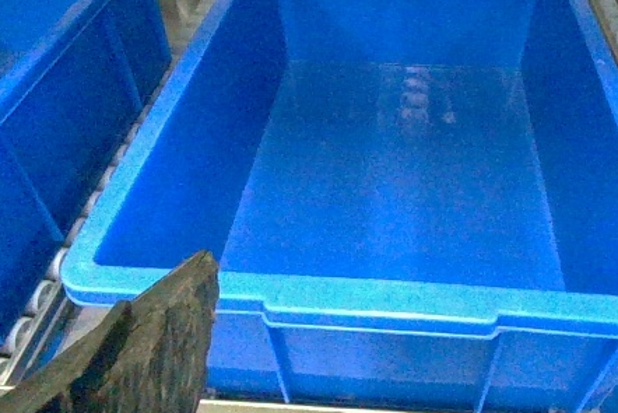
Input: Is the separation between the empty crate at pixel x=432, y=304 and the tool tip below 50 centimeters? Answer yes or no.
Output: yes
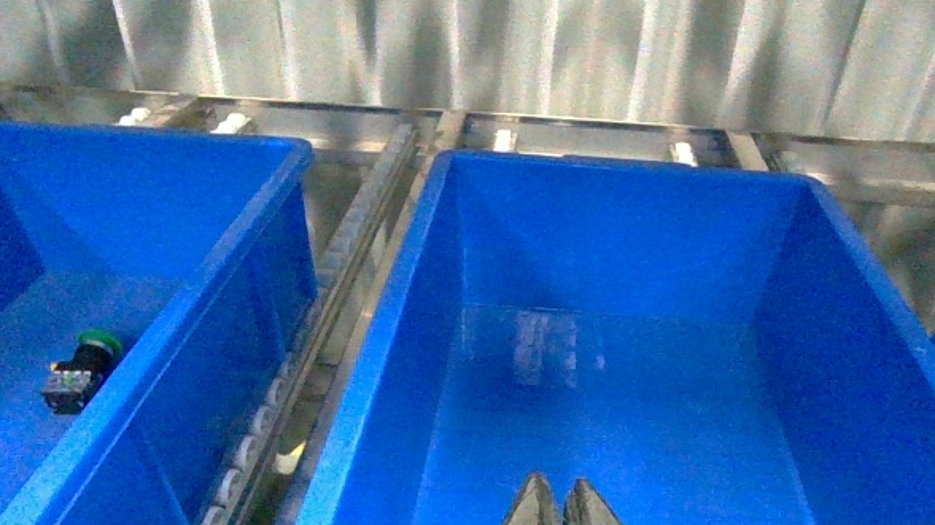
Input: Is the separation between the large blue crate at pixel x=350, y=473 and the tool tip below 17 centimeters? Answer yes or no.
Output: no
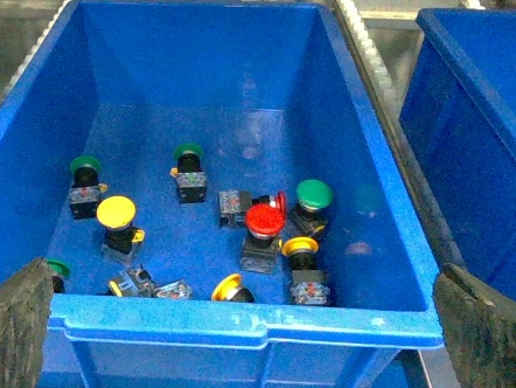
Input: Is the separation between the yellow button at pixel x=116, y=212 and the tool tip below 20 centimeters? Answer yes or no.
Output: no
